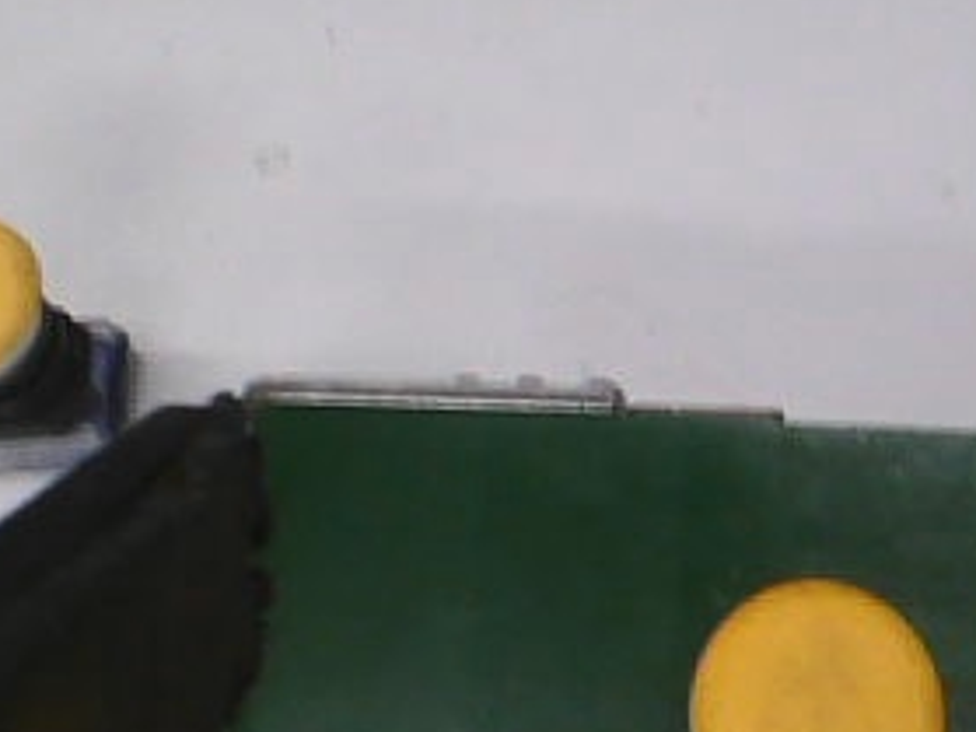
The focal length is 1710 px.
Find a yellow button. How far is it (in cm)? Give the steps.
Position in the image: (820, 702)
Edge pixels: (690, 716), (942, 716)
Size in pixels = 942 - 690 = 252 px
Actual size ~ 4.0 cm
Depth = focal length * actual size / size in pixels = 1710 * 4.0 / 252 = 27.1 cm
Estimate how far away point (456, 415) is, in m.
0.35
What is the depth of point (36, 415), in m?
0.39
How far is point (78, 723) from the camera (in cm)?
9.1
